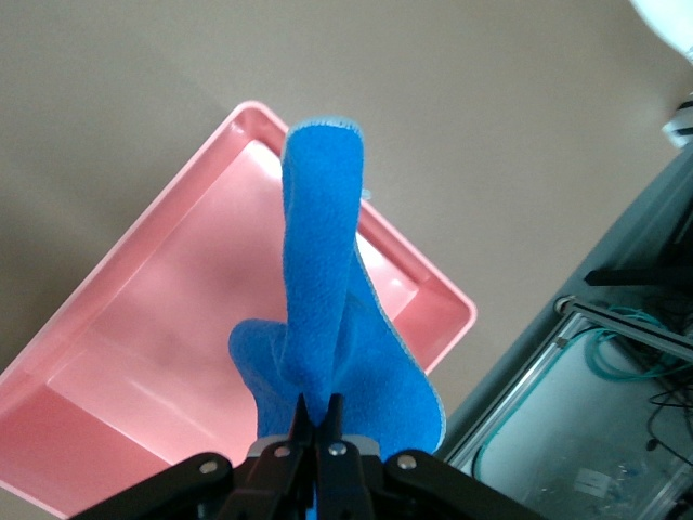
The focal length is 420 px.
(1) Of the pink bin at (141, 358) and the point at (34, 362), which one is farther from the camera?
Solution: the pink bin at (141, 358)
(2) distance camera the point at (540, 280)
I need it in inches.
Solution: approx. 18.0 in
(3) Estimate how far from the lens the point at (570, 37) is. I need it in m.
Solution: approx. 0.416 m
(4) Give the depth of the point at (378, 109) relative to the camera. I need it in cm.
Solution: approx. 39.3 cm
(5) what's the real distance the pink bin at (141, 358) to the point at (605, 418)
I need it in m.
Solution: approx. 1.521 m
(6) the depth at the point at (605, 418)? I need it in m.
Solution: approx. 1.393 m
